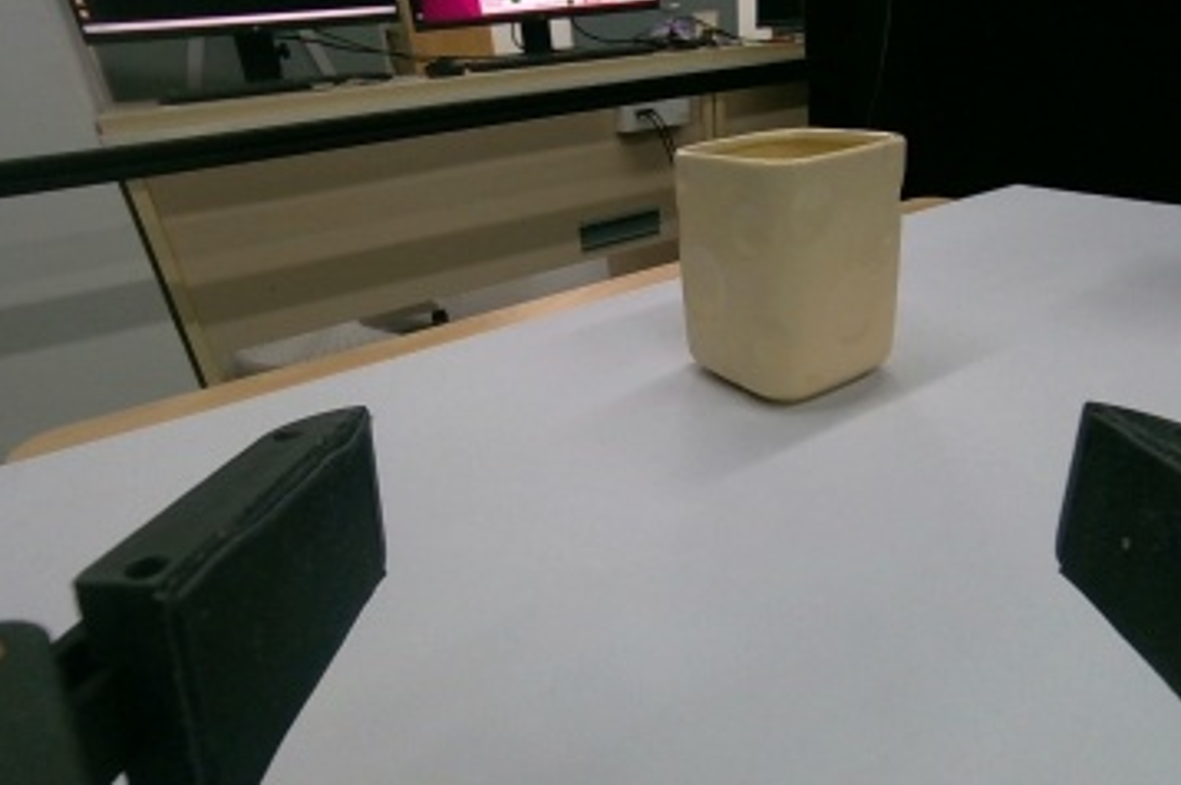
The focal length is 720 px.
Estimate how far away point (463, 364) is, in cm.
40.8
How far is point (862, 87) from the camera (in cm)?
142.0
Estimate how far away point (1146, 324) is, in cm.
37.4
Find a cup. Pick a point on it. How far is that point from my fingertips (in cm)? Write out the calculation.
Where the fingertips would meet: at (702, 436), depth: about 11.4 cm
Cup: at (786, 192), depth: about 28.1 cm
Ahead = object depth - fingertip depth = 28.1 - 11.4 = 16.7 cm
Right of the fingertips: about 4.7 cm
Down from the fingertips: about -8.5 cm
Distance = sqrt(ahead^2 + right^2 + down^2) = sqrt(16.7^2 + 4.7^2 + (-8.5)^2) = 19.3 cm
